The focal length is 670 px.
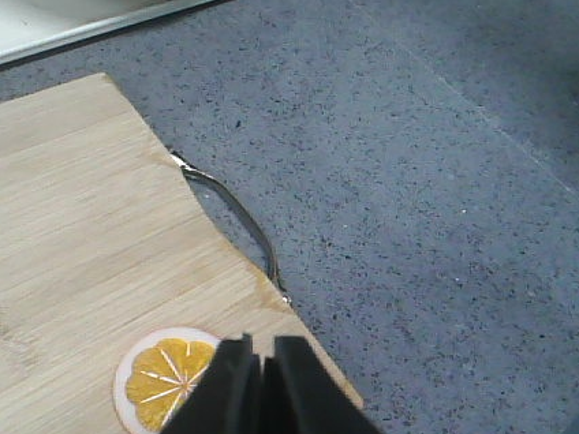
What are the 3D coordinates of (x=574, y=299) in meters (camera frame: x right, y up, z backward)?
(0.160, -0.047, -0.387)

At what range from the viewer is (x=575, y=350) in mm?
366

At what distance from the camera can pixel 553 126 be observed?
1.552ft

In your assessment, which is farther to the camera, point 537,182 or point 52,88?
point 537,182

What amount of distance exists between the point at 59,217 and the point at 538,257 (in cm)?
27.0

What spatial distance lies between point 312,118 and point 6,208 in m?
0.194

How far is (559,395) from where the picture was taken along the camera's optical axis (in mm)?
347

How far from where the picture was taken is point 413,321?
0.354m

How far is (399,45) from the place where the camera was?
490 millimetres

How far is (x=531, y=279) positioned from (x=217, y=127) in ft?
0.665

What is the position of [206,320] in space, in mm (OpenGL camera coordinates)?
(-39, -48, -310)

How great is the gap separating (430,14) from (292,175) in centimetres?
21.0

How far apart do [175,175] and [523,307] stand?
20.4cm

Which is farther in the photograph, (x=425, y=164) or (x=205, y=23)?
(x=205, y=23)

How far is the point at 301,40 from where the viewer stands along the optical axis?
18.50 inches

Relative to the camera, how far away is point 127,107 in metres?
0.376

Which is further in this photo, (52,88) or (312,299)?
(52,88)

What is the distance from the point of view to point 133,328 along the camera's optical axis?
11.79 inches

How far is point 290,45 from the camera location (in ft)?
1.524

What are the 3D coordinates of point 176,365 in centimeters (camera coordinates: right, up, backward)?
(-4.9, -6.4, -28.9)

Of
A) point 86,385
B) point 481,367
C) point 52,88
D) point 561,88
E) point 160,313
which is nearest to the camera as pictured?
point 86,385

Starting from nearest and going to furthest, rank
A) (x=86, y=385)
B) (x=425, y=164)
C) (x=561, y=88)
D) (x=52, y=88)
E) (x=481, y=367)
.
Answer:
(x=86, y=385), (x=481, y=367), (x=52, y=88), (x=425, y=164), (x=561, y=88)

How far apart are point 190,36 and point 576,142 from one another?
0.890 ft
